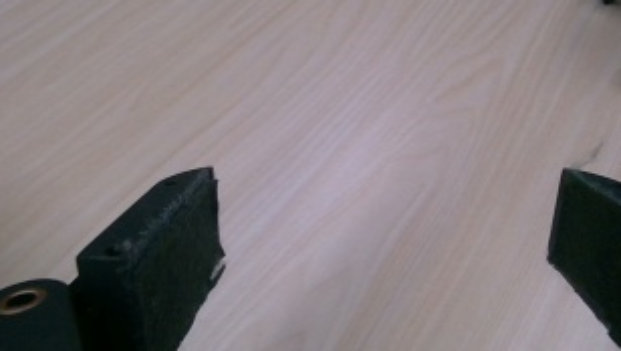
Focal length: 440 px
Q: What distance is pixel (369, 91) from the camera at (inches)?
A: 12 inches
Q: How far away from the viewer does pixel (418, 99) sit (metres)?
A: 0.30 metres
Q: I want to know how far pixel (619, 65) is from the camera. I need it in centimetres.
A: 31 centimetres
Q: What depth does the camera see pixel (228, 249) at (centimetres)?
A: 25 centimetres
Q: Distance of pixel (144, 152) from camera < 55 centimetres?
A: yes
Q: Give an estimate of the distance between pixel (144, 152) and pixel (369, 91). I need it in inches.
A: 6 inches
